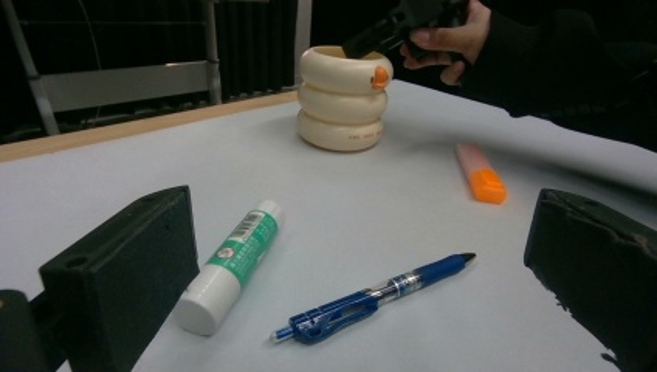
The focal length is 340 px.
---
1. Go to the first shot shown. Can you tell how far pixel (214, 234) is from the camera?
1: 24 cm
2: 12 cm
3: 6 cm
1
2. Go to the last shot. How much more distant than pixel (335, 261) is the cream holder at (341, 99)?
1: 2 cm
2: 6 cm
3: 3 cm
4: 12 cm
4
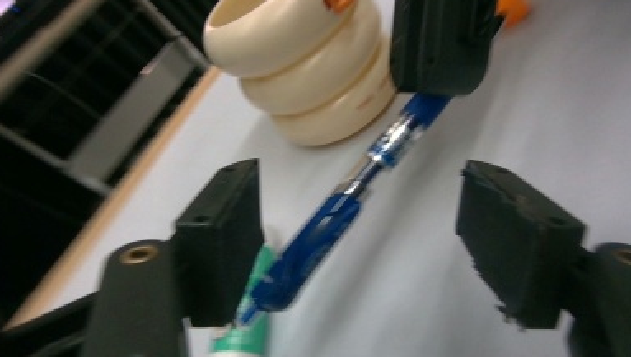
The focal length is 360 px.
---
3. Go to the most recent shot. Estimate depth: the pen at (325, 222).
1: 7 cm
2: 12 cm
2
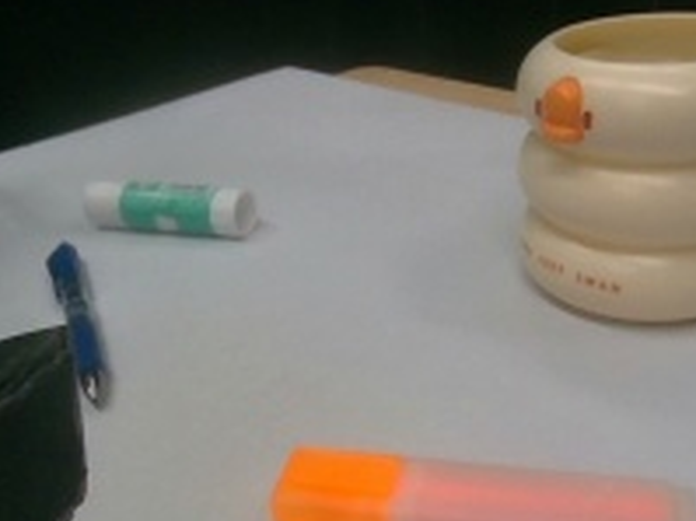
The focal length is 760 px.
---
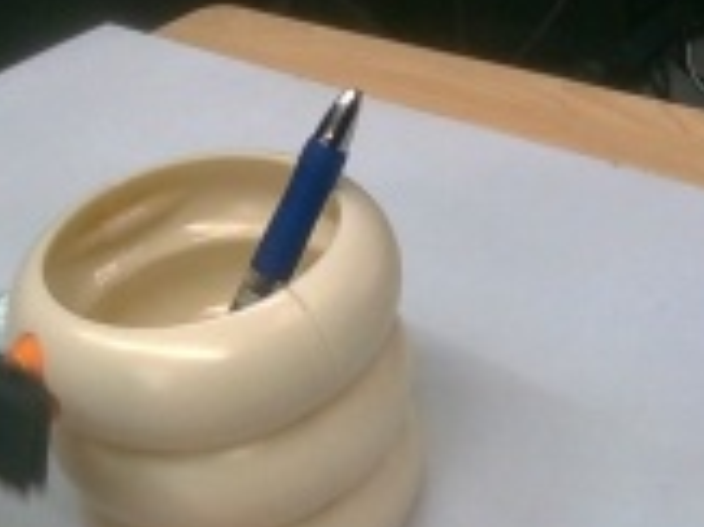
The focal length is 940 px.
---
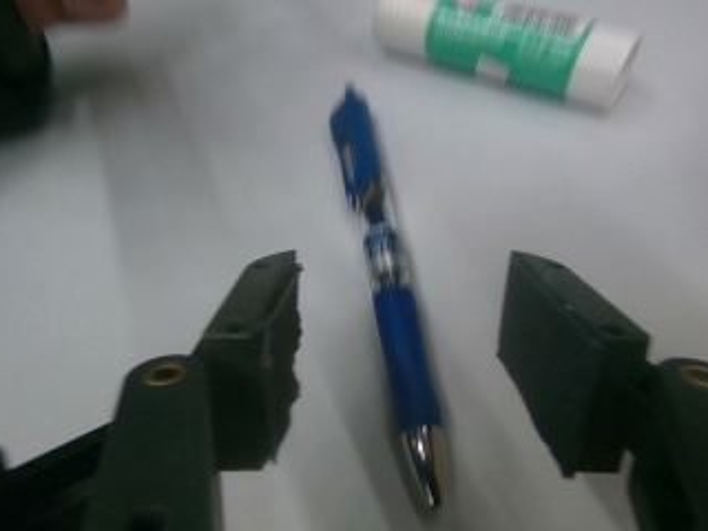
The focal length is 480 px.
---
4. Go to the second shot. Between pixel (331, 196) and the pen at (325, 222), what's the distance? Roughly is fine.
1 cm.
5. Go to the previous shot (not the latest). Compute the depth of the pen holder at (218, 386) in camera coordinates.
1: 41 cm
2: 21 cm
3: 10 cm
2
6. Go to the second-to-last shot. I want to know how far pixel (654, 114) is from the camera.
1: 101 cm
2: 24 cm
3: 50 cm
3
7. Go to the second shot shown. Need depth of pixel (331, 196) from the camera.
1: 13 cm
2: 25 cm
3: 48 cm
1
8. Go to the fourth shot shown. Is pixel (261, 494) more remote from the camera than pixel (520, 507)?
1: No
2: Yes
1
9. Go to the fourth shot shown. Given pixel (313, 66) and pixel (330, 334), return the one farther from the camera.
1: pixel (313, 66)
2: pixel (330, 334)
1
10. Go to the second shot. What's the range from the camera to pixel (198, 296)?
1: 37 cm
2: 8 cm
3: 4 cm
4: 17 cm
2
